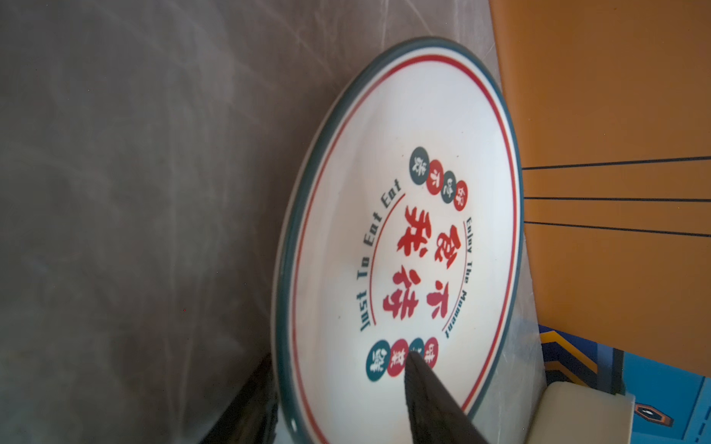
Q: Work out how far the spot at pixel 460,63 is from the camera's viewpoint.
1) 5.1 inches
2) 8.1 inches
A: 1)
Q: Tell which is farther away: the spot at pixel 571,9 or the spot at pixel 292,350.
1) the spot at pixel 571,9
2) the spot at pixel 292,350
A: 1)
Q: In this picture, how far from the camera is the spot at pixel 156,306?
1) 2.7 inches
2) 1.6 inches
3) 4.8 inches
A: 1)
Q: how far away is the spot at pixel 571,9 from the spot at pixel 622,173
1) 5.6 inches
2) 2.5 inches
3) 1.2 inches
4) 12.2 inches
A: 1)
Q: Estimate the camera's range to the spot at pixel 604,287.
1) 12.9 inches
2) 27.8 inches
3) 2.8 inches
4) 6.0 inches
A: 1)
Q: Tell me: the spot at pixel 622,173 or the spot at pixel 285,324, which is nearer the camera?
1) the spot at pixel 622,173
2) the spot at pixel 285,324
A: 2)
